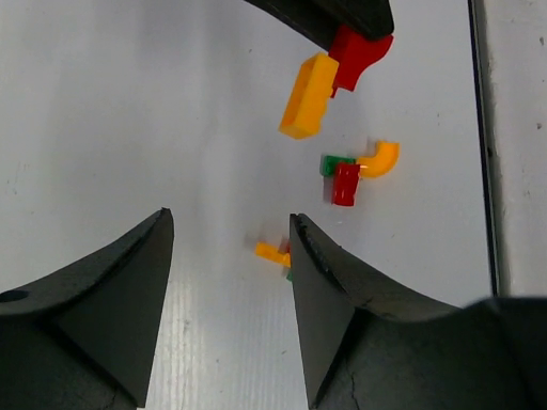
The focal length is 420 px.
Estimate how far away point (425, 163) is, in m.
0.348
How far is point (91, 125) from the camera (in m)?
0.350
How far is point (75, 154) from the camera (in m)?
0.346
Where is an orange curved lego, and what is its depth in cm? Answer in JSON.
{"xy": [377, 166], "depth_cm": 32.7}
